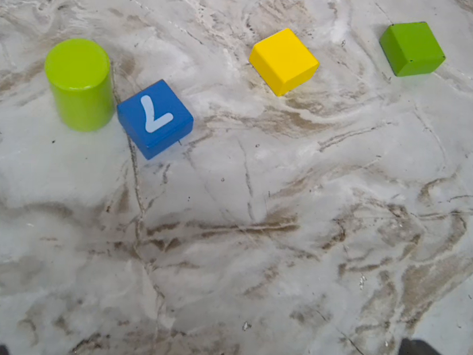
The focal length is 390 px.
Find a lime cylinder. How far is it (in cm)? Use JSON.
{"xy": [78, 65], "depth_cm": 18.5}
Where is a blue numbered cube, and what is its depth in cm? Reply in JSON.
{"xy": [155, 118], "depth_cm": 20.4}
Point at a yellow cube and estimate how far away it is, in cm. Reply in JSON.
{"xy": [281, 57], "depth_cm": 23.4}
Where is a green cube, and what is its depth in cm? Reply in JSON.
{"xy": [415, 55], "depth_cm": 25.0}
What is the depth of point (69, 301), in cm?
17.6
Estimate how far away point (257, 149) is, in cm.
22.2
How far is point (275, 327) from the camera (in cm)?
18.4
